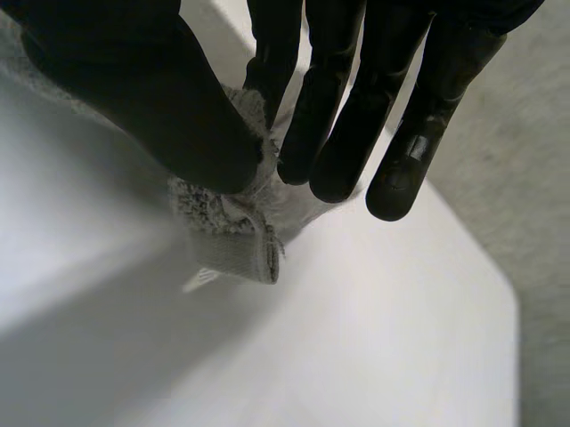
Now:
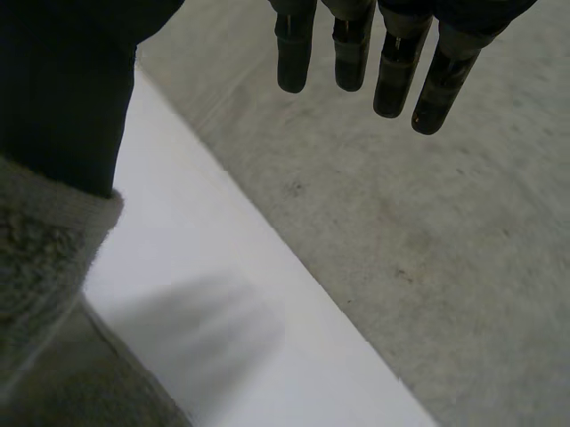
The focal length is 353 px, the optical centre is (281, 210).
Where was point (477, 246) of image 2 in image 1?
[566, 135]
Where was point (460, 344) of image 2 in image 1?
[533, 215]
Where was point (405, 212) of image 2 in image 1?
[502, 104]
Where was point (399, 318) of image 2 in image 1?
[482, 193]
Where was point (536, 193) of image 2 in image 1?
out of view
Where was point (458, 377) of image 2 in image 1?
[526, 240]
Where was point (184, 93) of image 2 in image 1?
out of view
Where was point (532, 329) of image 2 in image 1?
out of view
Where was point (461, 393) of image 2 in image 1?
[527, 251]
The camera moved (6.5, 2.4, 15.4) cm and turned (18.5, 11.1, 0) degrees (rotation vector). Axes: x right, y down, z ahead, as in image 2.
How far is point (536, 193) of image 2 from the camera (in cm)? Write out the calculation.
Same point in image 1: out of view, so can't triangulate
Estimated depth ≈ 45.0 cm
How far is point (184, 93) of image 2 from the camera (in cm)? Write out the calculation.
Same point in image 1: out of view, so can't triangulate
Estimated depth ≈ 64.3 cm
